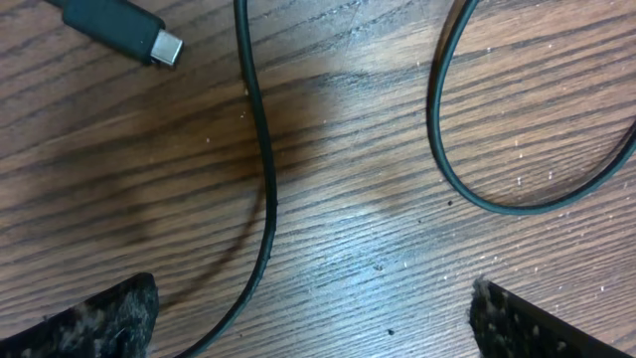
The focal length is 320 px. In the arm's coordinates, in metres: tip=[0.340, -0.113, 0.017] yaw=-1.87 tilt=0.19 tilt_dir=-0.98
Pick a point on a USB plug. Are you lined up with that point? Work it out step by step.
USB plug: at (111, 20)
Going straight down, the gripper lands at: (308, 249)
Gap right in the picture ≈ -0.052 m
Gap up in the picture ≈ 0.075 m
Picture right, in the arm's axes = (cos(yaw), sin(yaw)) = (cos(-1.87), sin(-1.87)) = (-0.295, -0.956)
Picture up, in the arm's axes = (-sin(yaw), cos(yaw)) = (0.956, -0.295)
Move = gap right · picture right + gap up · picture up = -0.052 · (-0.295, -0.956) + 0.075 · (0.956, -0.295) = (0.087, 0.028) m
Goal = tip + move = (0.340, -0.113) + (0.087, 0.028) = (0.427, -0.085) m
Length of the move = √(0.087² + 0.028²) = 0.091 m
Lined up (within 0.02 m)? 0.091 ≥ 0.02, so no
